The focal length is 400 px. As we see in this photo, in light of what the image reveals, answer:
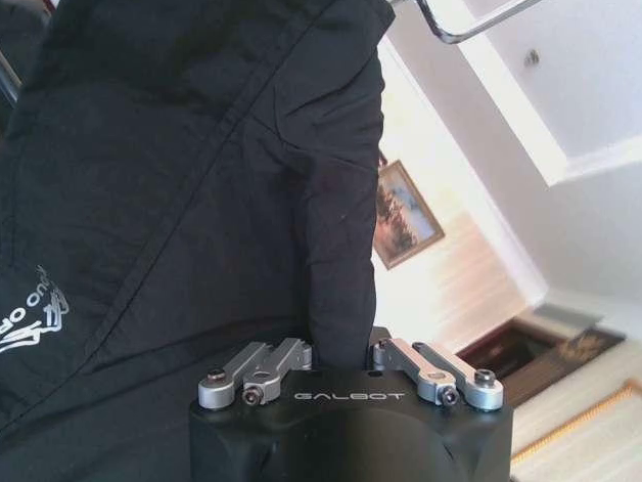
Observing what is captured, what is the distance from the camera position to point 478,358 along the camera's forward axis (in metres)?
3.510

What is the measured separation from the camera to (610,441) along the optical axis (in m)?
1.836

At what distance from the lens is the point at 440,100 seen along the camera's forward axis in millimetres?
3460

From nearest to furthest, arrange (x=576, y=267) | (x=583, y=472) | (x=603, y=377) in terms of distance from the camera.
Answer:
(x=583, y=472)
(x=603, y=377)
(x=576, y=267)

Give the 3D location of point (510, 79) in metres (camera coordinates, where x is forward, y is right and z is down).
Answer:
(2.633, 1.247, -1.064)

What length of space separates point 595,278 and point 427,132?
1810 millimetres

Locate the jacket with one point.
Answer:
(147, 179)

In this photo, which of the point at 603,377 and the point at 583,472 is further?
the point at 603,377

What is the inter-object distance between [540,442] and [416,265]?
183.4 centimetres

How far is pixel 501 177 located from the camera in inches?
128.00

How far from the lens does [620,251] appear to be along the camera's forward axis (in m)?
2.439

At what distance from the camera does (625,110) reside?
6.490ft

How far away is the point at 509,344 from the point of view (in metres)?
3.512

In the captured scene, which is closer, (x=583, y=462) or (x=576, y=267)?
(x=583, y=462)

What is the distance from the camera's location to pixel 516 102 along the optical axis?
8.683 ft

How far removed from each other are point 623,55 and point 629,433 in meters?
1.721

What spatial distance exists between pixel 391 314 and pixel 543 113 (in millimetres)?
2027

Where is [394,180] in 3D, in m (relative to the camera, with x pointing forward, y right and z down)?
(3.680, 0.668, -0.552)

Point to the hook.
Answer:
[450, 38]
